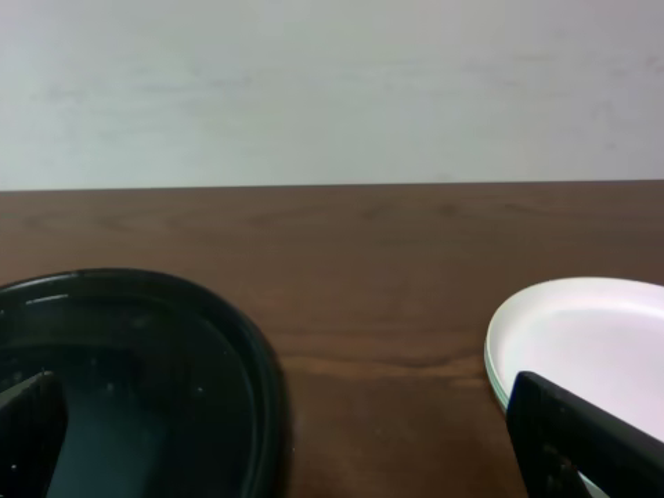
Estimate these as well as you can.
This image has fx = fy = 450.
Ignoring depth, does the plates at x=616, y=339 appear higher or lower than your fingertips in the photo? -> higher
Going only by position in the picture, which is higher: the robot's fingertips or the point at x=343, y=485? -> the robot's fingertips
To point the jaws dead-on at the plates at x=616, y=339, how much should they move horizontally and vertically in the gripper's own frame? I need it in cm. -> right: 23.6 centimetres and down: 11.8 centimetres
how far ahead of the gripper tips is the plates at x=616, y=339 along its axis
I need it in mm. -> 188 millimetres
